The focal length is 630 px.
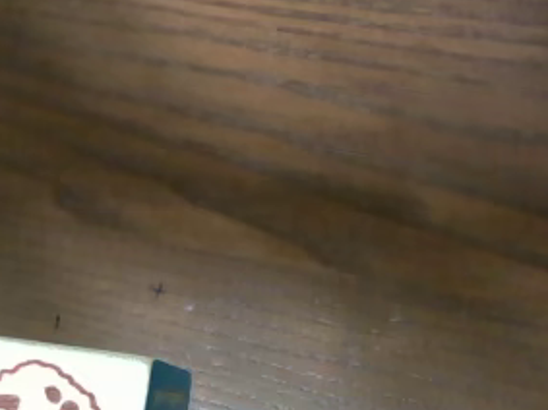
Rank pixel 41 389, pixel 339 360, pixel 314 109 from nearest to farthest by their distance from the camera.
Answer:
pixel 41 389 < pixel 339 360 < pixel 314 109

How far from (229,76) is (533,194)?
10.3cm

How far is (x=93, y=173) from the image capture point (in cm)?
21.9

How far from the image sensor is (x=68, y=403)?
79mm

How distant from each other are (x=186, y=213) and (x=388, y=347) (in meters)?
0.077

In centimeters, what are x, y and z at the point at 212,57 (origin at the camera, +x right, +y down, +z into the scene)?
(-2.3, -5.2, 22.3)

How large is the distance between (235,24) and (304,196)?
0.068 metres

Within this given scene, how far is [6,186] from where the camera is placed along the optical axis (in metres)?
0.222

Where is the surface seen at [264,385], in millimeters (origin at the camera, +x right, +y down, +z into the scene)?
(-3, 56, 194)

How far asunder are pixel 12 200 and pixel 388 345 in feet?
0.457

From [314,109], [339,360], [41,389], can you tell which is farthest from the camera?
[314,109]

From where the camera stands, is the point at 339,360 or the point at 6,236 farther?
the point at 6,236

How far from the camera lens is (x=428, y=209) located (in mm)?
202

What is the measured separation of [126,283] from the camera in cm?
20.7

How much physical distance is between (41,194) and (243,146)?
0.246 feet

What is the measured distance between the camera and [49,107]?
227 mm

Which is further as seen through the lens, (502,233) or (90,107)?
(90,107)

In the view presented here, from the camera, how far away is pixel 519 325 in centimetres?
19.0

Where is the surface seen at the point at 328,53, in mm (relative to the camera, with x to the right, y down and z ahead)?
(17, -50, 218)

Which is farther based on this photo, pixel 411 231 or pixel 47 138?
pixel 47 138

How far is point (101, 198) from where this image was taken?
0.216 m

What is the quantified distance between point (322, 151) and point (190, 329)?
72 millimetres

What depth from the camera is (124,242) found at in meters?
0.211
